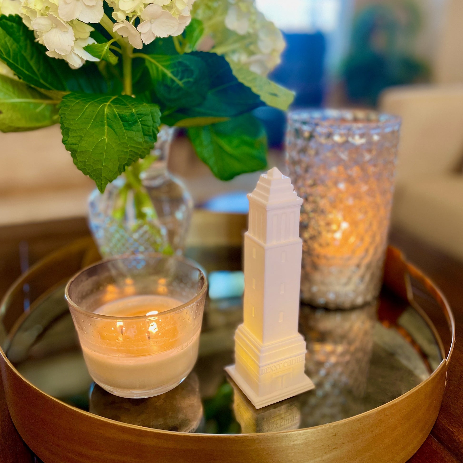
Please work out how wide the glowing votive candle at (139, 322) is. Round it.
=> Close to 9 centimetres.
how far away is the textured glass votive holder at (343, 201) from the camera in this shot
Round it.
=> 55 centimetres from the camera.
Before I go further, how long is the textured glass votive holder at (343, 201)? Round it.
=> Looks like 16 centimetres.
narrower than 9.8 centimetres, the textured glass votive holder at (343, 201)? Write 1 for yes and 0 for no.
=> 1
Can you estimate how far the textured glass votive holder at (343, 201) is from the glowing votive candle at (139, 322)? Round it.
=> My estimate is 21 centimetres.
